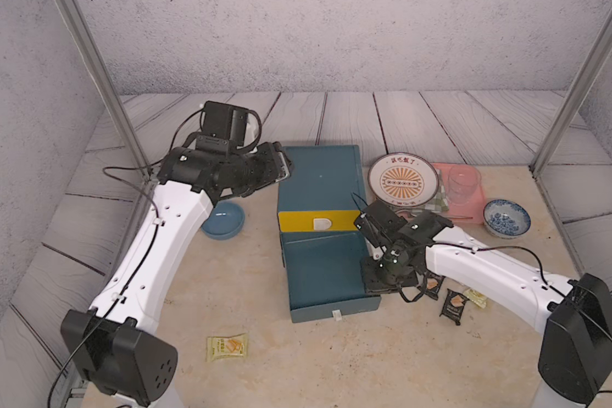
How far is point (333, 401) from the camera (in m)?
0.822
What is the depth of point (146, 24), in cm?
94.2
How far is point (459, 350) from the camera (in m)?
0.881
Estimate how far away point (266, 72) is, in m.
1.042
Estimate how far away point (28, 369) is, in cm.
78.0
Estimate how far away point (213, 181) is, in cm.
54.4
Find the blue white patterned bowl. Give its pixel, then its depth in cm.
(505, 219), 108.9 cm
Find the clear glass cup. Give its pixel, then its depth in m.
(463, 180), 1.145 m
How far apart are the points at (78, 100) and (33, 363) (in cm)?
56.3
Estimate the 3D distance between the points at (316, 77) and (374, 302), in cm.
57.0
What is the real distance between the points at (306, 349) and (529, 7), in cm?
89.3
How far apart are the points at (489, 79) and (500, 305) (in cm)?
70.7
